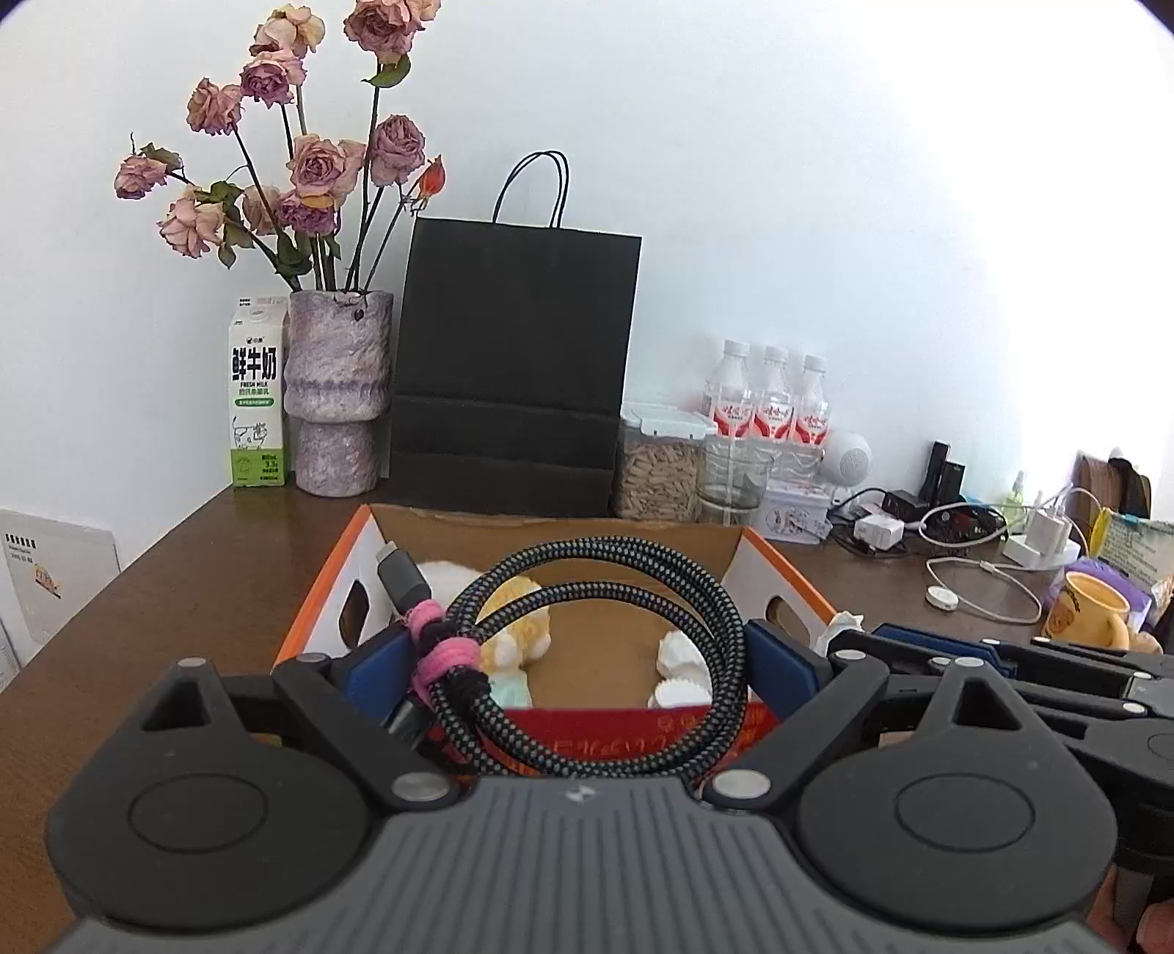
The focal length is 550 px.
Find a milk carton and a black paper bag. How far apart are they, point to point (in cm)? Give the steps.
Milk carton: at (258, 323), depth ≈ 55.2 cm
Black paper bag: at (515, 323), depth ≈ 57.3 cm
Offset in the image plane ≈ 31.5 cm
Depth offset = 57.3 − 55.2 = 2.1 cm
Total distance = √(offset in the image plane² + depth offset²) = √(31.5² + 2.1²) = 31.6 cm
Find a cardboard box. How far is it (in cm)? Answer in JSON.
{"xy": [601, 660], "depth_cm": 38.7}
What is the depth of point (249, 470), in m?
0.599
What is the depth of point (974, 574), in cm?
60.7
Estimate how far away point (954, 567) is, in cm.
62.6
